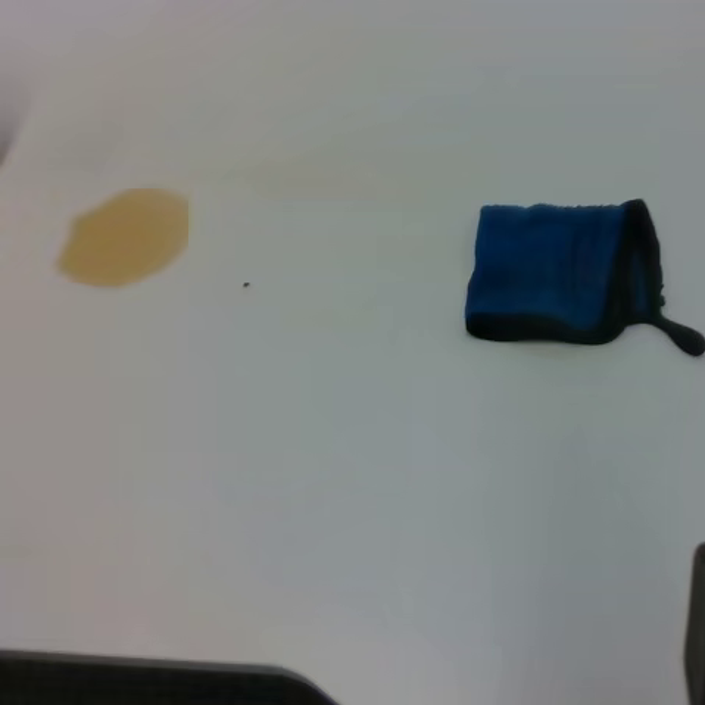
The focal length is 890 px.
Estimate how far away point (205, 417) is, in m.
0.439
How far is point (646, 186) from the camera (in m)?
0.491
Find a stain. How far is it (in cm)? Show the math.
Pixel: (136, 234)
Opposite edges: (71, 237), (187, 237)
Apparent size = 187 - 71 = 116 px
Real size ~ 6.7 cm
Depth = focal length * real size / apparent size = 890 * 6.7 / 116 = 51.4 cm
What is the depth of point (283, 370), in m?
0.450
